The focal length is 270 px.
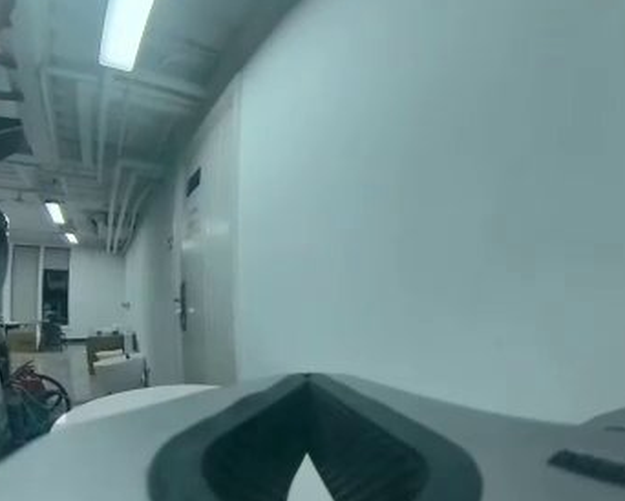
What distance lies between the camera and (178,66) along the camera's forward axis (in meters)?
1.427

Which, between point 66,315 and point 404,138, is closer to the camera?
point 404,138

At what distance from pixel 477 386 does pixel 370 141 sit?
52.2cm

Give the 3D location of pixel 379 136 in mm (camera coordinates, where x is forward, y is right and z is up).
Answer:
(561, 146, 247)

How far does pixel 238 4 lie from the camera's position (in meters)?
1.073

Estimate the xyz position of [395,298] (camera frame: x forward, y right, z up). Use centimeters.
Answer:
(51.9, 16.1, -9.4)

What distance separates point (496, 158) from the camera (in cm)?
38.4

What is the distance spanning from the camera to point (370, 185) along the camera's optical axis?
1.896 ft

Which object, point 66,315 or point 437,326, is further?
point 66,315

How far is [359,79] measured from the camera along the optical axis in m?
0.604

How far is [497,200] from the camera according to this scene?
0.385 m

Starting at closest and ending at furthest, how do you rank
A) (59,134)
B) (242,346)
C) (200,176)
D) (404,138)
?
(404,138) → (242,346) → (200,176) → (59,134)

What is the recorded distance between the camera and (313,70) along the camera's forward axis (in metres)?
0.738

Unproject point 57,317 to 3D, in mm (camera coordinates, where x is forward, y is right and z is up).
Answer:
(3021, -3645, -993)

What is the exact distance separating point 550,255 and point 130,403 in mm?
963

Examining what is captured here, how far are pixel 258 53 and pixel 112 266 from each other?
12.611 feet

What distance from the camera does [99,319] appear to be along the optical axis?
10.855 ft

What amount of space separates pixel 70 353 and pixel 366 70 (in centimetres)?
532.5

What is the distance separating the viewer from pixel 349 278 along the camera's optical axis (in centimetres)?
60.9

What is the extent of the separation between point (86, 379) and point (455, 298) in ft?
15.658

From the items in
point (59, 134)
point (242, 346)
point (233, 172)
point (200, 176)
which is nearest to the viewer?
point (242, 346)

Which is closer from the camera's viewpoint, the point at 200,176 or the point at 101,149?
the point at 200,176

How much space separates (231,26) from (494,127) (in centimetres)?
150.3
